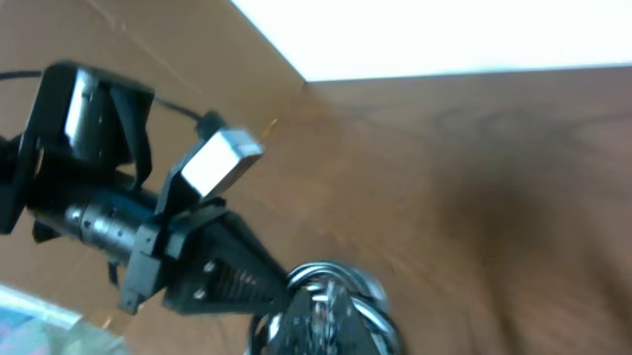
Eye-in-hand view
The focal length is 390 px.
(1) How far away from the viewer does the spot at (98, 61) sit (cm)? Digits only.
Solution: 81.1
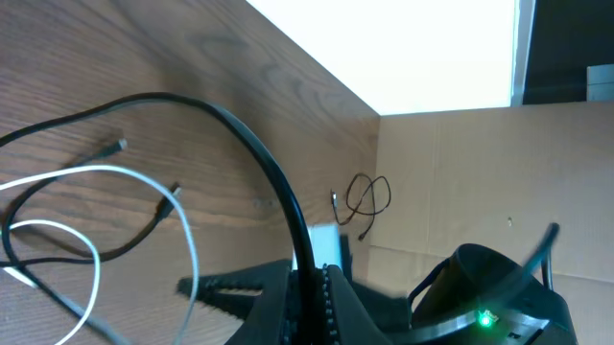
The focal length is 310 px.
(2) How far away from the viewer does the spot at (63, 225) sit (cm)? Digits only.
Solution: 29.0
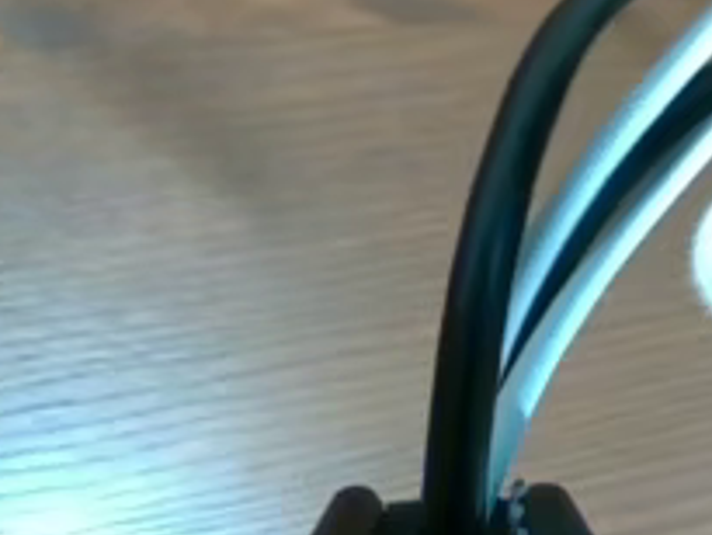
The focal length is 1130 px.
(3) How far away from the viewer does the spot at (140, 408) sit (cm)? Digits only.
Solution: 27.4
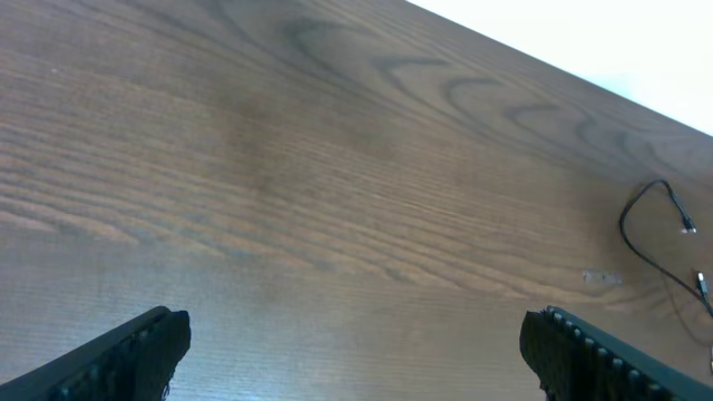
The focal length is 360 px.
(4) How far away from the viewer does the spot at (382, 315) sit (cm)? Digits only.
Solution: 39.1
